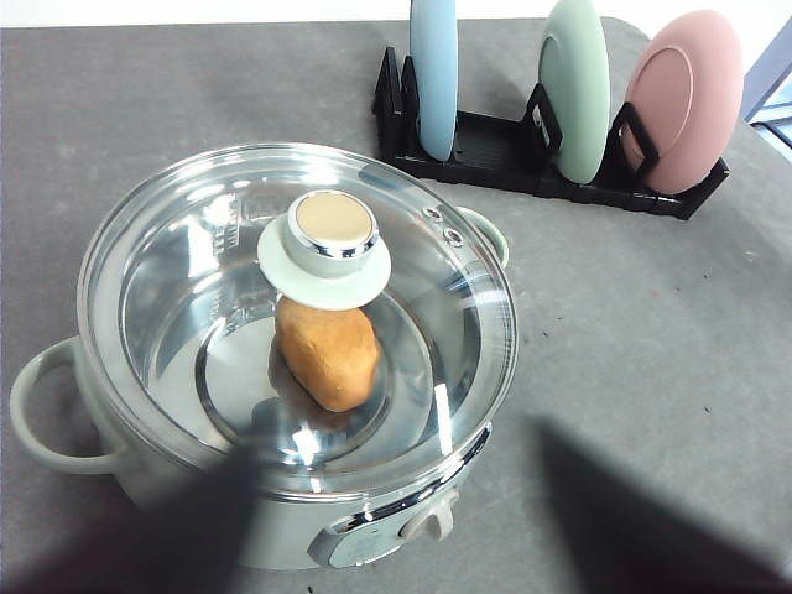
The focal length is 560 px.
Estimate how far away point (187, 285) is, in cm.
37.5
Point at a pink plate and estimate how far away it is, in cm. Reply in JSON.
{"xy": [683, 98], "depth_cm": 60.2}
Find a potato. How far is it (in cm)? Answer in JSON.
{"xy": [328, 353], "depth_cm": 34.4}
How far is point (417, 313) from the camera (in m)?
0.436
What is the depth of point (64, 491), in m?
0.354
